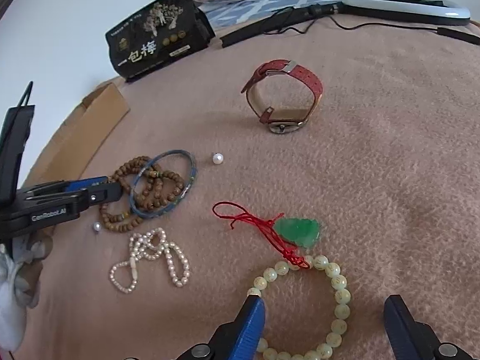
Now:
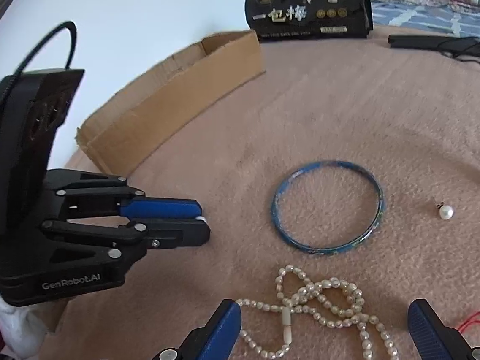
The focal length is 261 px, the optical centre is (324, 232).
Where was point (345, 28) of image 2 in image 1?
[188, 46]
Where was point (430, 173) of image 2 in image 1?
[216, 137]
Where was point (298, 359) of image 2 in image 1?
[141, 287]
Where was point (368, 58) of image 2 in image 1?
[201, 66]
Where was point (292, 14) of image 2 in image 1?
[145, 51]
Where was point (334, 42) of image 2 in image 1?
[182, 61]
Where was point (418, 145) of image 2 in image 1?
[213, 121]
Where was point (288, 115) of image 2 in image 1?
[139, 138]
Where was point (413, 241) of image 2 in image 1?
[197, 187]
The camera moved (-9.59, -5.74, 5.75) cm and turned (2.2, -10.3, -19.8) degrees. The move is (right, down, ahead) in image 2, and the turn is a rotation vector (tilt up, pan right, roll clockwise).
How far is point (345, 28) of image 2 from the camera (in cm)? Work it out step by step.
Same point in image 1: (188, 46)
Lens distortion: too large to triangulate
Depth by eye ≈ 34.0 cm
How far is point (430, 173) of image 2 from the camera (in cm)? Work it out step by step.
Same point in image 1: (216, 137)
Lens distortion: too large to triangulate
Depth by eye ≈ 16.1 cm
